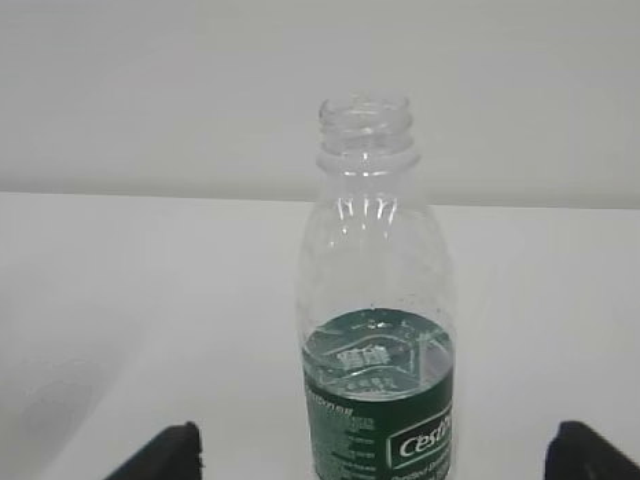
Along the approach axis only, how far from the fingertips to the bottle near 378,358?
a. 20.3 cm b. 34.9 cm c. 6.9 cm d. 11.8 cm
d
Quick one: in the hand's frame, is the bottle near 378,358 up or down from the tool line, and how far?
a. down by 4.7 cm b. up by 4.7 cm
a
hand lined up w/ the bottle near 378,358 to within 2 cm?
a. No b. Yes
a
